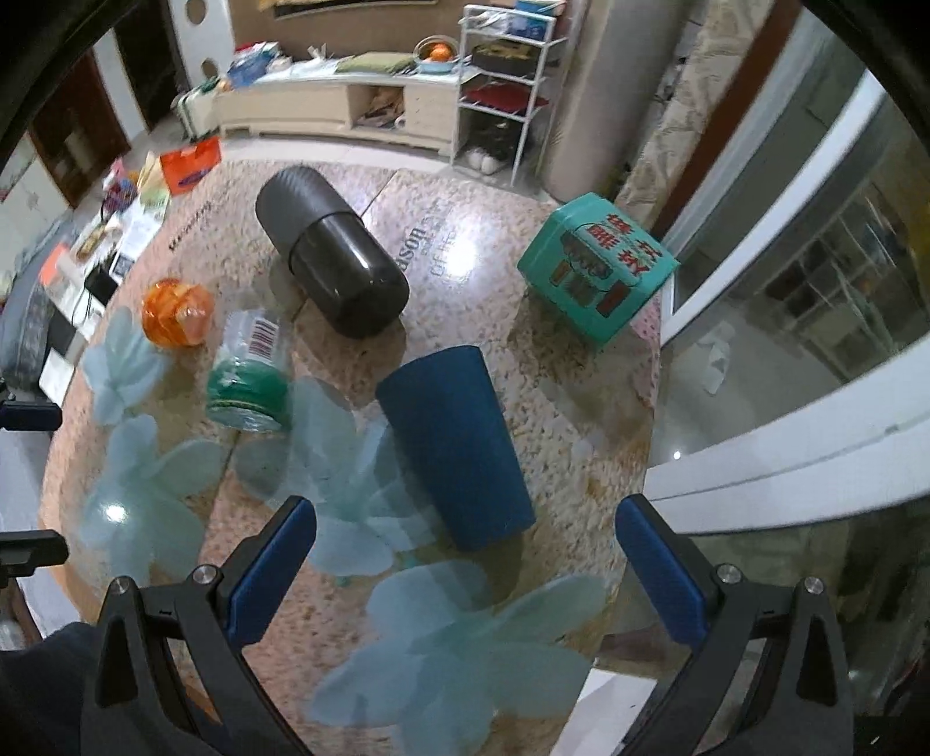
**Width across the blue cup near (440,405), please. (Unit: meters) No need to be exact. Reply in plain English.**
A grasp on the blue cup near (440,405) requires a jaw opening of about 0.06 m.

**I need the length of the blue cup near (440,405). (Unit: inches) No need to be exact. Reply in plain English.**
The true length of the blue cup near (440,405), not its pixel size, is 5 in.

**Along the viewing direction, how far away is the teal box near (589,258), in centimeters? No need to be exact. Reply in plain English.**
The teal box near (589,258) lies at roughly 22 cm from the camera.

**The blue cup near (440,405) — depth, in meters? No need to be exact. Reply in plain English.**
Along the camera's viewing axis, the blue cup near (440,405) is 0.20 m out.

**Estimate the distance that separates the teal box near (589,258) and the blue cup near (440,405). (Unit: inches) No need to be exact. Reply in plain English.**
The distance from the teal box near (589,258) to the blue cup near (440,405) is 6 in.

